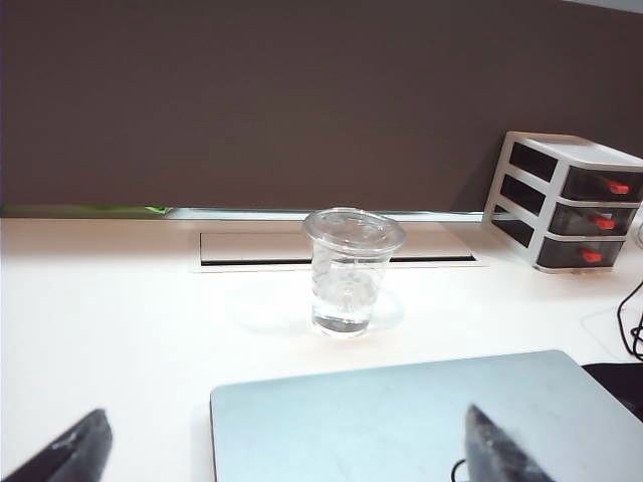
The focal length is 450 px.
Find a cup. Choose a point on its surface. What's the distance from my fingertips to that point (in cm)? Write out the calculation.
Where the fingertips would meet: pixel (285, 425), depth ≈ 9.5 cm
Cup: pixel (356, 241), depth ≈ 40.0 cm
Forward = object depth - fingertip depth = 40.0 - 9.5 = 30.5 cm
Right of the fingertips ≈ 3.2 cm
Down from the fingertips ≈ -3.9 cm
Straight-line distance = √(forward² + right² + down²) = √(30.5² + 3.2² + (-3.9)²) = 30.9 cm
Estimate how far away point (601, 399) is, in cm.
37.5
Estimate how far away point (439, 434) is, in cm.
32.0
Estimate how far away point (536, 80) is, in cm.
66.3
